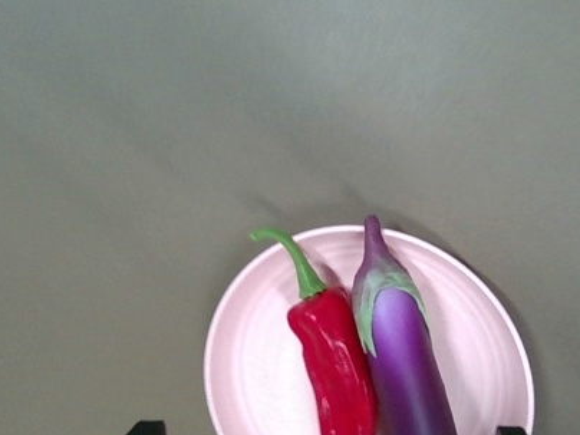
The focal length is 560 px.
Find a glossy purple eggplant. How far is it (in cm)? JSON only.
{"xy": [417, 428], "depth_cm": 28.8}
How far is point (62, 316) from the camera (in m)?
0.404
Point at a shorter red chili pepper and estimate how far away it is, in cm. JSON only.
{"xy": [338, 391], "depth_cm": 31.7}
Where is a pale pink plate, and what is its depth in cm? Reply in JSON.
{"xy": [254, 399], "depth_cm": 36.3}
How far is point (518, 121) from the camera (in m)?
0.306
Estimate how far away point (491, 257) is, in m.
0.321
